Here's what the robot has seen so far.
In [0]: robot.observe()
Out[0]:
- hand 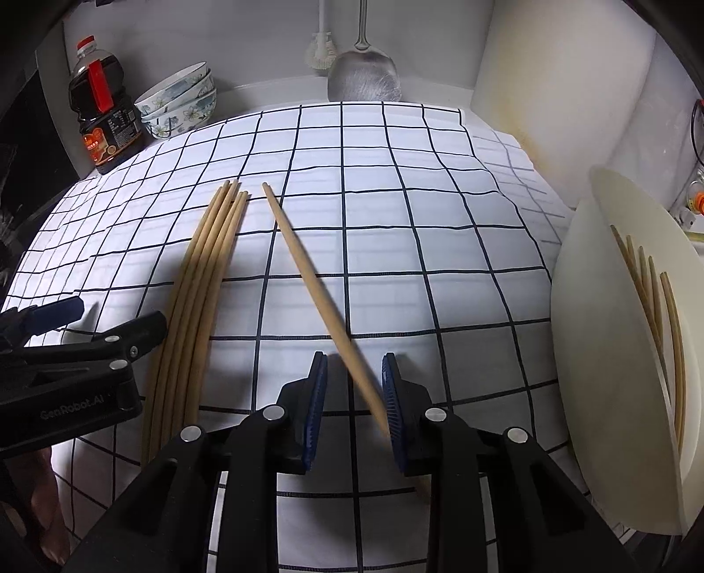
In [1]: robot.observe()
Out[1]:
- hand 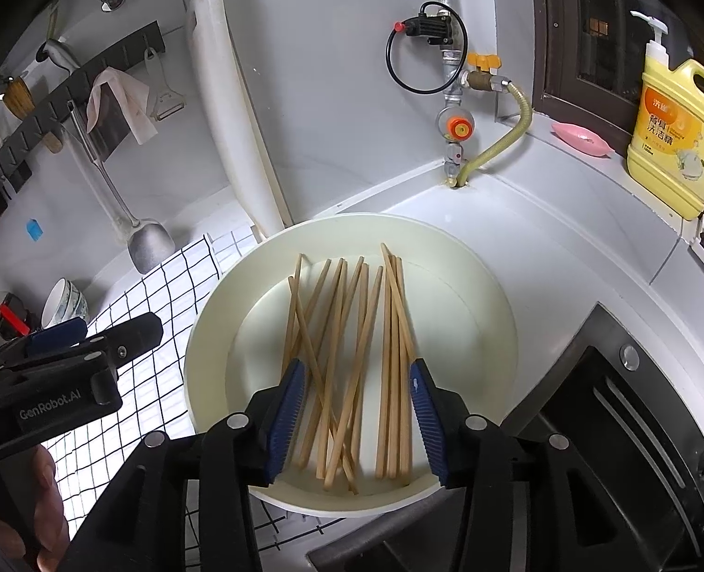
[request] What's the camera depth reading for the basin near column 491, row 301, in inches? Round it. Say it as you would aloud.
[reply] Nine inches.
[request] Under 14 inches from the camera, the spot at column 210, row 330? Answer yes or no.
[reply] Yes.
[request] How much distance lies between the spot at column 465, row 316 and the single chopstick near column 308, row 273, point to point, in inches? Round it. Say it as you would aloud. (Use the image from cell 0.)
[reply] Four inches.
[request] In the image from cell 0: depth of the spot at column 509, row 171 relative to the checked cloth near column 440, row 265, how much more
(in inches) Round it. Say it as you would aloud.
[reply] Three inches.
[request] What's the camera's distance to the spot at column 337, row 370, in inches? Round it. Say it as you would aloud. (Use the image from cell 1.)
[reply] Ten inches.
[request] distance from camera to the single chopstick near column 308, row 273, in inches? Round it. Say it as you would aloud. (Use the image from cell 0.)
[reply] Six inches.
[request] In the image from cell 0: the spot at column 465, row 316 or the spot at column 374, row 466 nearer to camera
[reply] The spot at column 374, row 466.
